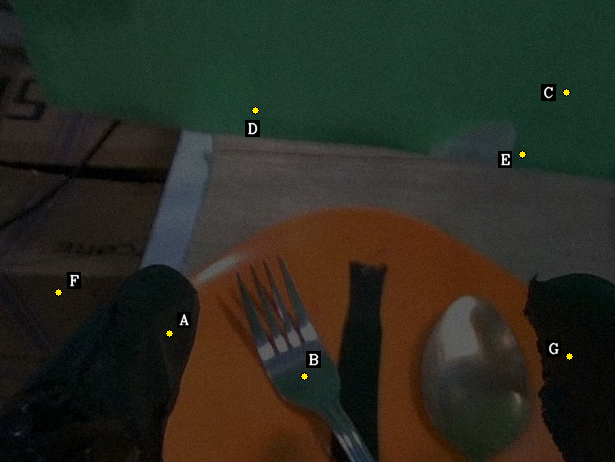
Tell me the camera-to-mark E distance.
28.6 cm.

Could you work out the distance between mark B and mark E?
17.7 cm.

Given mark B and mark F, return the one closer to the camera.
Mark B.

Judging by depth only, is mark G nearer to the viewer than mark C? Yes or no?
Yes.

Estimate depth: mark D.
29.4 cm.

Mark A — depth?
8.5 cm.

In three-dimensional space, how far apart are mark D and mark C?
16.1 cm.

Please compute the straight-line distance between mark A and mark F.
43.8 cm.

